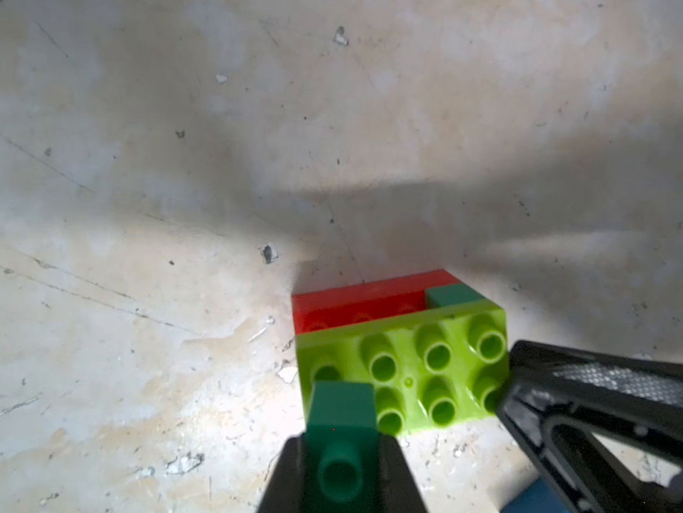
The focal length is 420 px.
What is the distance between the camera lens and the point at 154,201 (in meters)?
0.154

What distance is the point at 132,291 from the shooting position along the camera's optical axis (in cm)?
15.9

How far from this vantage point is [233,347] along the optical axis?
0.552 feet

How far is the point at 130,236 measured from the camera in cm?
15.5

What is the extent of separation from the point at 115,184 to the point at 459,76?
135 mm

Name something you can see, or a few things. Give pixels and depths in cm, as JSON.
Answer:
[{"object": "small dark green brick", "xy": [341, 407], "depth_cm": 9.3}]

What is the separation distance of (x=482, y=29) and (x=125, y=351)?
180 millimetres

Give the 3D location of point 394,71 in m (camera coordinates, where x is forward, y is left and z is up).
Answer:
(0.156, -0.020, 0.067)

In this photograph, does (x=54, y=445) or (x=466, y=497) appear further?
(x=466, y=497)

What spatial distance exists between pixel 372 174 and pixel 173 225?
0.077 meters

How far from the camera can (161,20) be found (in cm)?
14.2

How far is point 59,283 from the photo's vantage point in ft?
0.510

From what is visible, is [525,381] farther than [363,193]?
No

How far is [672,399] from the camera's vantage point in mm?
121

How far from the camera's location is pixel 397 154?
16.2 cm

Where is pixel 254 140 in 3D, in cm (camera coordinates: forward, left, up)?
(15.4, 3.3, 4.1)

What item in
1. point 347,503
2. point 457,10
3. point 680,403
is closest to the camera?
point 347,503
